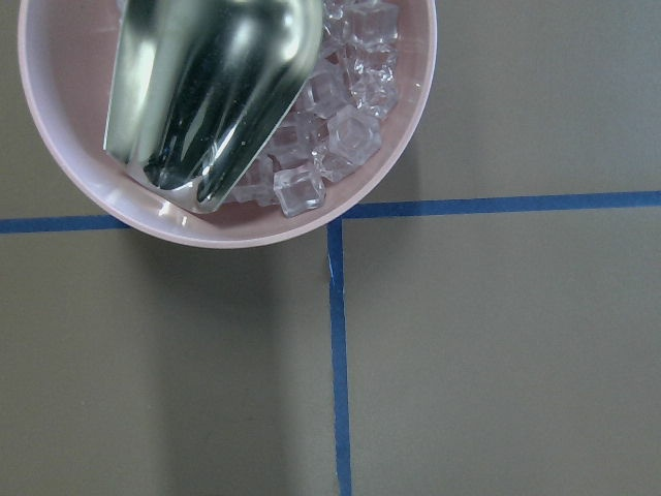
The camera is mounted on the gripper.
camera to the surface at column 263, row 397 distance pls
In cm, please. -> 33.0 cm
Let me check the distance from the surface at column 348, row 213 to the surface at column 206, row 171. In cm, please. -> 10.6 cm
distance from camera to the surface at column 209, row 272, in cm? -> 32.8 cm
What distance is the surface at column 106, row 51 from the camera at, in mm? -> 278 mm
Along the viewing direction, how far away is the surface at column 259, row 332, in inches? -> 12.9 in
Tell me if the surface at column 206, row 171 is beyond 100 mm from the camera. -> Yep
